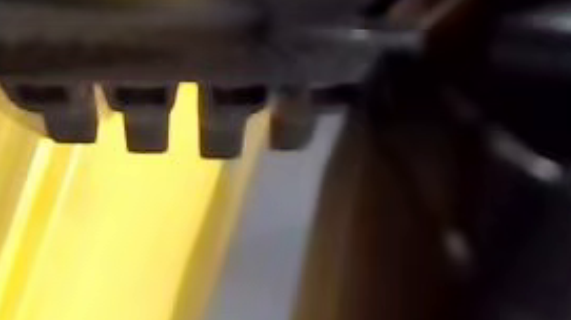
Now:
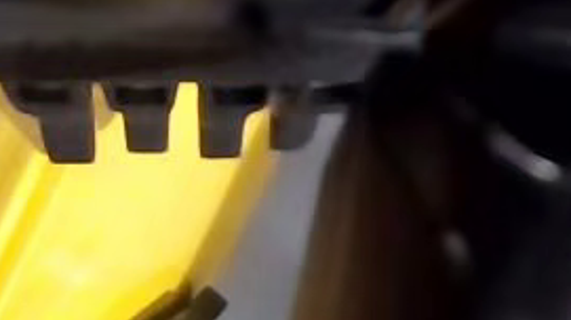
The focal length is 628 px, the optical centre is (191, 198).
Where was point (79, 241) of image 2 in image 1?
out of view
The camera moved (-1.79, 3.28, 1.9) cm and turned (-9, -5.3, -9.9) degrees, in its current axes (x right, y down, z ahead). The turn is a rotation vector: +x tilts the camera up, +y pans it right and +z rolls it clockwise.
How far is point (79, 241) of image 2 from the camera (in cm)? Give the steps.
Match in image 1: out of view, so can't triangulate
Depth by eye ≈ 23.2 cm
